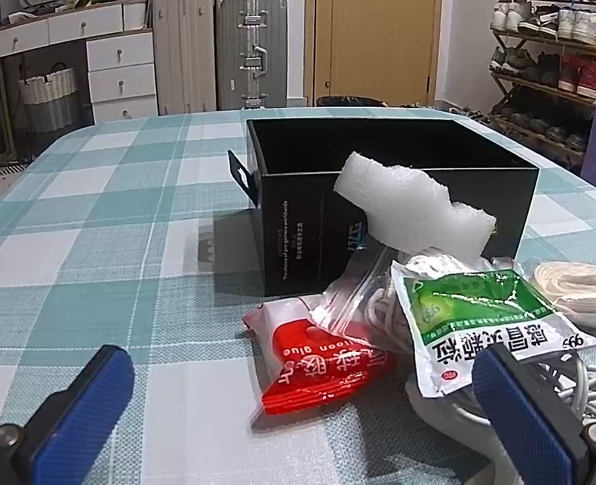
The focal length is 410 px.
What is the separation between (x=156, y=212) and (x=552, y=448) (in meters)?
0.317

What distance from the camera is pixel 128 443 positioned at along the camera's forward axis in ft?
0.466

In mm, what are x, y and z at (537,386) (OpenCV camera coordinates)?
(59, 36, 83)

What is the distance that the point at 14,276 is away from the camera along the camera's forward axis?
0.235m

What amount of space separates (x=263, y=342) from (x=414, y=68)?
271.0 centimetres

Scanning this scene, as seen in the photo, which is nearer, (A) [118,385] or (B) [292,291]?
(A) [118,385]

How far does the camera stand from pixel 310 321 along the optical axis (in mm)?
180

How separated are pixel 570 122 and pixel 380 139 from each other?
1526 millimetres

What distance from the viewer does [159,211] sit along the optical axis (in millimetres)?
322

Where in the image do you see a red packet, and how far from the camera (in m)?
(317,372), 0.157 m

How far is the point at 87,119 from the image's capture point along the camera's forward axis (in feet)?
6.125

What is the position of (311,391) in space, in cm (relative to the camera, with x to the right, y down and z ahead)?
(0.5, 6.0, 15.5)

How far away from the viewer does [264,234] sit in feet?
0.689

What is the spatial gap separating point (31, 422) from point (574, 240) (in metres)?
0.375

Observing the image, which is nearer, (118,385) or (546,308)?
(118,385)

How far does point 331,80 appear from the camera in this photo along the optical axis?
7.947ft

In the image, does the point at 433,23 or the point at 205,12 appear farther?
the point at 433,23

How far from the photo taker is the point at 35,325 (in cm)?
19.6
